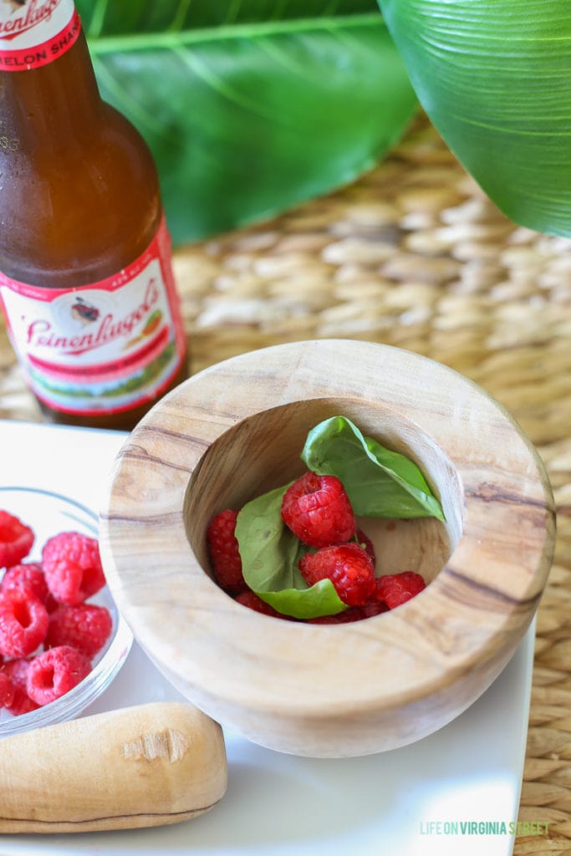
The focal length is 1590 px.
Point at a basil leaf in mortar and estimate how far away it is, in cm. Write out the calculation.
Pixel: (369, 472)
Endpoints: (310, 431), (443, 519)
Size in pixels = sqrt((443 - 310)^2 + (519 - 431)^2) = 159 px
Real size: about 4.7 cm
Depth = focal length * real size / size in pixels = 1590 * 4.7 / 159 = 47.0 cm
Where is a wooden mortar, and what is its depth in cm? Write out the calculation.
Pixel: (354, 658)
Endpoints: (100, 518), (545, 576)
Size in pixels = sqrt((545 - 100)^2 + (576 - 518)^2) = 449 px
Real size: about 12.1 cm
Depth = focal length * real size / size in pixels = 1590 * 12.1 / 449 = 42.8 cm
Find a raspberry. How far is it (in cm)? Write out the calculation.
Pixel: (225, 552)
Endpoints: (220, 512), (231, 594)
Size in pixels = sqrt((231 - 220)^2 + (594 - 512)^2) = 83 px
Real size: about 2.4 cm
Depth = focal length * real size / size in pixels = 1590 * 2.4 / 83 = 46.0 cm
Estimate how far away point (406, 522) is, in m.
0.484
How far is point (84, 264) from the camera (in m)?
0.528
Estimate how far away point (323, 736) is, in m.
0.407
